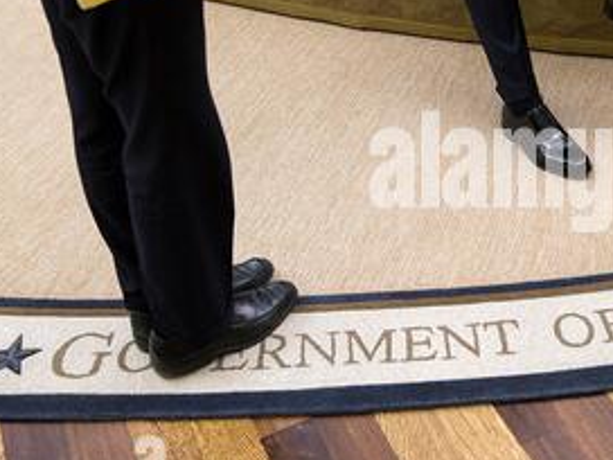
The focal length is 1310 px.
What is the depth value of the black dress shoe located at x=233, y=334? (in meters)
=> 2.32m
Point x=406, y=59 — depth? (in meters)
=> 3.26m
What is the depth value of the shoe sole located at x=226, y=348? (in meters)
=> 2.33m
What's the distance from my viewpoint to point x=253, y=321? (in meters)
=> 2.35m
